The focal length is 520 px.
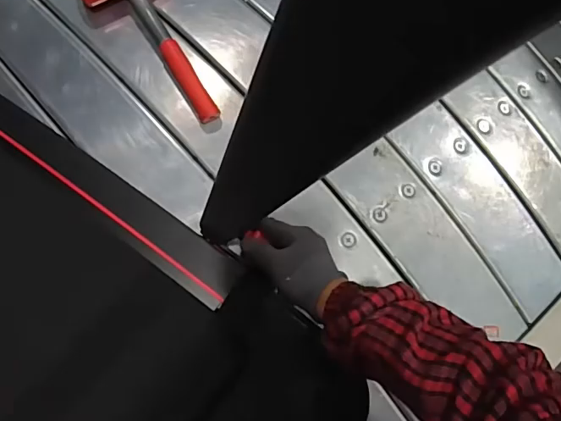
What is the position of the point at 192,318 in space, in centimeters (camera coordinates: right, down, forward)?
(-8.5, 10.4, 49.2)

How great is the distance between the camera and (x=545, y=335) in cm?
59.6

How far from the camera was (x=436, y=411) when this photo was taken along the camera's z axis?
37.3 cm

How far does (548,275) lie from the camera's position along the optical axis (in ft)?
2.00

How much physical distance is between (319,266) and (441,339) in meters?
0.15

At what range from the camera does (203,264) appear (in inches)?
19.97

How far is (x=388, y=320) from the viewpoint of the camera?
0.43 metres

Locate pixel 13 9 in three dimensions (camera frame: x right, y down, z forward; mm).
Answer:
(-378, -330, 677)

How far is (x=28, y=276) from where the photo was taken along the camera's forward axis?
0.50 m

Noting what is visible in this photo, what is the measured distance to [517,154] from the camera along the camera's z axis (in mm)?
640

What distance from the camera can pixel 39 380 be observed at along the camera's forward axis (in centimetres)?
47.1

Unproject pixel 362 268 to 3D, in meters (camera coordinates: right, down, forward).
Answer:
(0.096, 0.065, 0.601)

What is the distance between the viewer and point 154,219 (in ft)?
1.68
